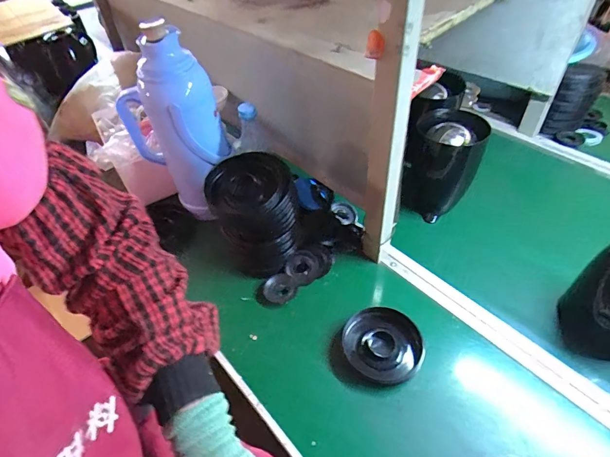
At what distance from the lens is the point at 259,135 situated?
84.2 centimetres

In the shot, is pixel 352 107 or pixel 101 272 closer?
pixel 101 272

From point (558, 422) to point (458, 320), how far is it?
178mm

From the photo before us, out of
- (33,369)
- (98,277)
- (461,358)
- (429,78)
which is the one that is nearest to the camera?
(33,369)

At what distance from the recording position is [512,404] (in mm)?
522

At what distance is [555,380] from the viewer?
1.758 ft

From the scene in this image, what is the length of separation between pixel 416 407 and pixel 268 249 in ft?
1.101

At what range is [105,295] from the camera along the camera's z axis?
0.348 m

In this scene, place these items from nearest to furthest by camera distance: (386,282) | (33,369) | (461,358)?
1. (33,369)
2. (461,358)
3. (386,282)

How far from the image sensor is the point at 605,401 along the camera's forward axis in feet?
1.673

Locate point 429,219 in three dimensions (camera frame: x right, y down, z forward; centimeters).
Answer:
(25.4, -1.8, 76.7)

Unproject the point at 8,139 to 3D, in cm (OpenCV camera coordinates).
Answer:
(-19.9, -6.0, 25.3)

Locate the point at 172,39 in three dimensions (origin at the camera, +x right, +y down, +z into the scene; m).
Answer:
(-0.220, -0.315, 0.628)

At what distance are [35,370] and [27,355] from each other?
0.011 meters

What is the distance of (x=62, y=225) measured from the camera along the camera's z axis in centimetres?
30.2

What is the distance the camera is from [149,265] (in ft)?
1.194

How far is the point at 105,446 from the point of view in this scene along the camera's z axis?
295 millimetres

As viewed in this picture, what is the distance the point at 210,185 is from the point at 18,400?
1.405ft

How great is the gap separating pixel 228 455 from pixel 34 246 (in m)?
0.231

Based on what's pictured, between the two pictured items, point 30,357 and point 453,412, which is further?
point 453,412

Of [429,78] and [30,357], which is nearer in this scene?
[30,357]

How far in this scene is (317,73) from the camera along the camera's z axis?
2.030 feet

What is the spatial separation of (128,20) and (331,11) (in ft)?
2.801
